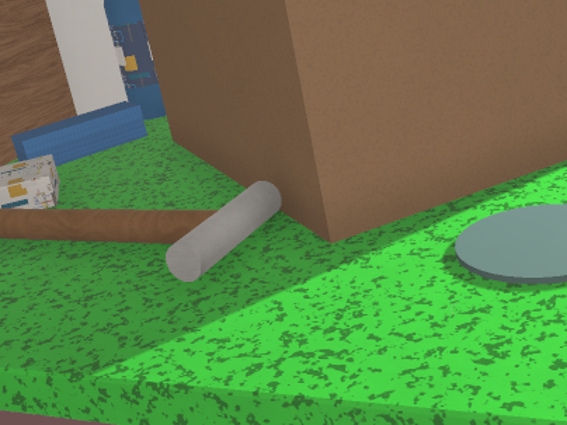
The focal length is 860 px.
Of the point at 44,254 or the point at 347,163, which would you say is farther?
the point at 44,254

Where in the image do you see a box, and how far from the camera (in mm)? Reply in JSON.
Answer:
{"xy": [16, 185], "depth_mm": 748}

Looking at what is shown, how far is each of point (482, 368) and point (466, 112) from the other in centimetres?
23.2

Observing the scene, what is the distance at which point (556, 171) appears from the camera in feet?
1.989

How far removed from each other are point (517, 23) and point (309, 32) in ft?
0.504

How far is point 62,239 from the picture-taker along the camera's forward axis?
65.9cm

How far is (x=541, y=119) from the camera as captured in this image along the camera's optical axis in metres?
0.605

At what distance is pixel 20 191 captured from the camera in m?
0.750

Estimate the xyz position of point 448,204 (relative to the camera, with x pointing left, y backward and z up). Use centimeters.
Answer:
(-11.2, -58.9, 0.6)

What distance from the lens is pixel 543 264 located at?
0.471 m

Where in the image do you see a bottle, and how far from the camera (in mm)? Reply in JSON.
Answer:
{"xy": [128, 24], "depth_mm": 977}

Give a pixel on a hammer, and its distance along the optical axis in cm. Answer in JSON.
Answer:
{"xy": [122, 226], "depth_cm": 62.0}

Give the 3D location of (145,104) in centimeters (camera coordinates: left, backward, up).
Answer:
(16.3, -101.1, 12.8)

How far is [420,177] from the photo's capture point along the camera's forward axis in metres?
0.578

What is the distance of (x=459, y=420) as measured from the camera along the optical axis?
14.53 inches

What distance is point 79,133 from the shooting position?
35.45 inches

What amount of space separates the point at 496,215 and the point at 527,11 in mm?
144

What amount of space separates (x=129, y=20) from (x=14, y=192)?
30.9 cm
